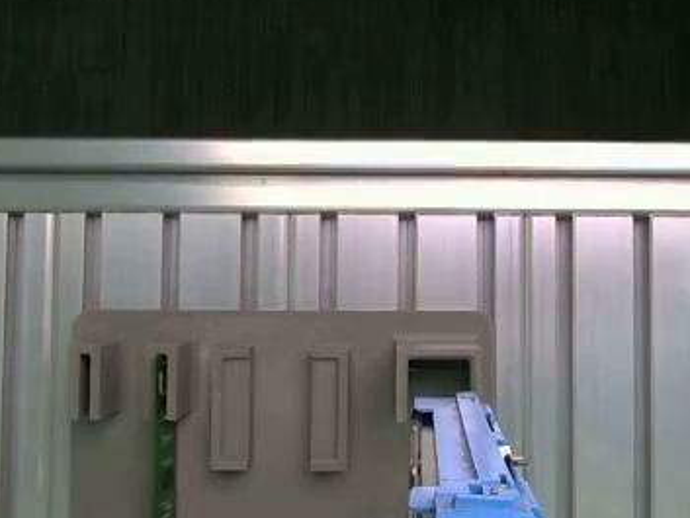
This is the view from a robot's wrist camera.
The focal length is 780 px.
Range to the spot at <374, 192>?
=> 0.392 meters
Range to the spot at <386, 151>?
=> 0.392 meters
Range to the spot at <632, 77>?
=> 1.188 meters
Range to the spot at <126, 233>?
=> 0.402 meters
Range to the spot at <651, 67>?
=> 1.185 meters
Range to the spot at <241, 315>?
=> 0.389 meters
